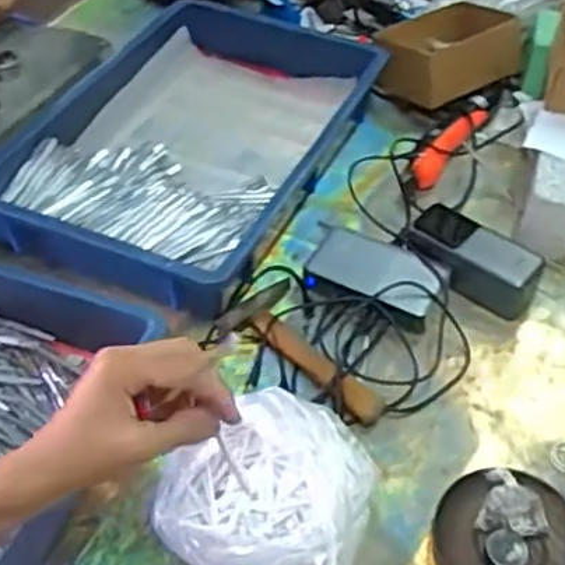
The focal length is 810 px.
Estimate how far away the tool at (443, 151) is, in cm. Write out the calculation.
Edges: (483, 108), (416, 189)
True span across the line of sight ≈ 12.3 cm
Span in the image = √((483 - 416)² + (189 - 108)²) = 105 px
Depth = focal length × true span / span in the image = 810 × 12.3 / 105 = 94.9 cm
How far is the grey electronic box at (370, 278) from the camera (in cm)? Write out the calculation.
Edges: (311, 254), (430, 306)
True span across the line of sight ≈ 12.8 cm
Span in the image = √((430 - 311)² + (306 - 254)²) = 130 px
Depth = focal length × true span / span in the image = 810 × 12.8 / 130 = 79.8 cm
